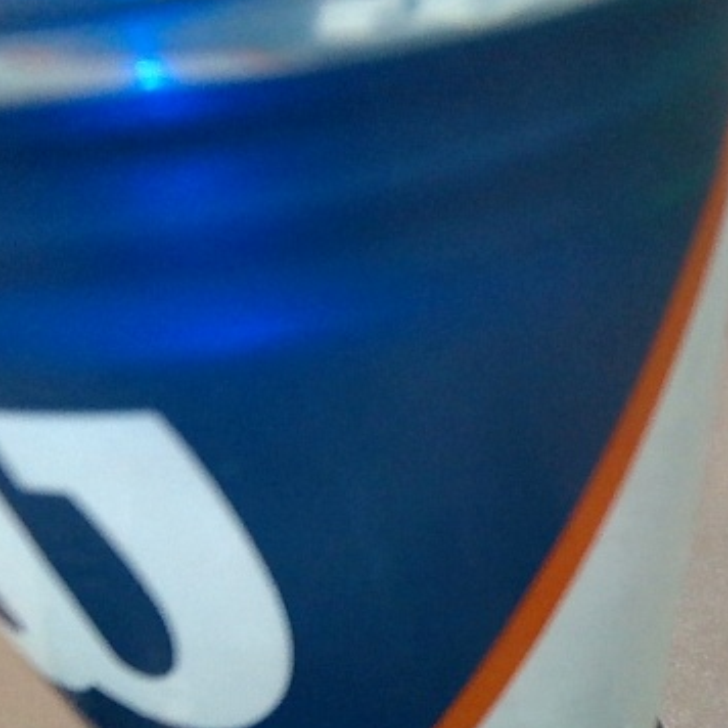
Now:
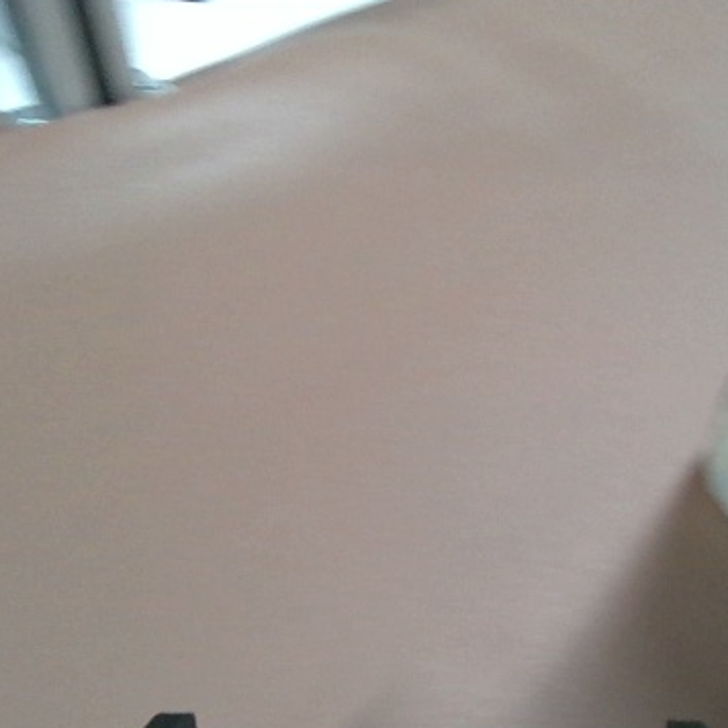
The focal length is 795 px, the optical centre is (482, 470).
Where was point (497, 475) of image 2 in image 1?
out of view
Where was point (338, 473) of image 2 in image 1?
out of view
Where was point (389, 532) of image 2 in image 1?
out of view
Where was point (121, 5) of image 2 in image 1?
out of view
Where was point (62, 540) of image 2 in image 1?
out of view
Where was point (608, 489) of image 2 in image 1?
out of view
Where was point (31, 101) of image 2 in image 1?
out of view
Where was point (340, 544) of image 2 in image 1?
out of view
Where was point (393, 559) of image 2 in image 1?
out of view
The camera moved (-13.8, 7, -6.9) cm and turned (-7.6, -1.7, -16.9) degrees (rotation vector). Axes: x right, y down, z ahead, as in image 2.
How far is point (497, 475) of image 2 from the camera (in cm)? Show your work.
Match in image 1: out of view, so can't triangulate
Estimated depth ≈ 26.1 cm
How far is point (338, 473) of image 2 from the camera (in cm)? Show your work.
Match in image 1: out of view, so can't triangulate
Estimated depth ≈ 25.4 cm
